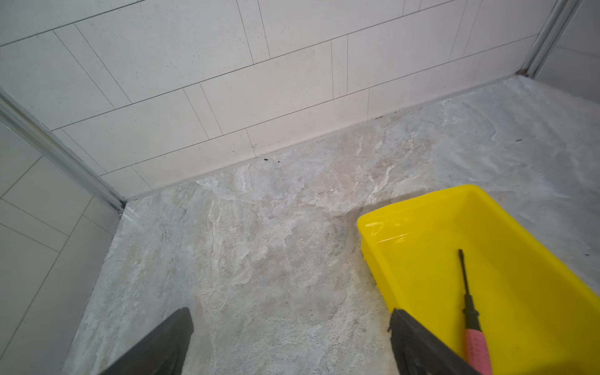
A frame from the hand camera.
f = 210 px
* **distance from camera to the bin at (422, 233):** 13 inches
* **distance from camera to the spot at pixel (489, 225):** 11 inches
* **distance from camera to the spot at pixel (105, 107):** 17 inches
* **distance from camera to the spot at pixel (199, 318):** 13 inches
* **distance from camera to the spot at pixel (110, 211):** 22 inches
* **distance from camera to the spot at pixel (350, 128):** 22 inches
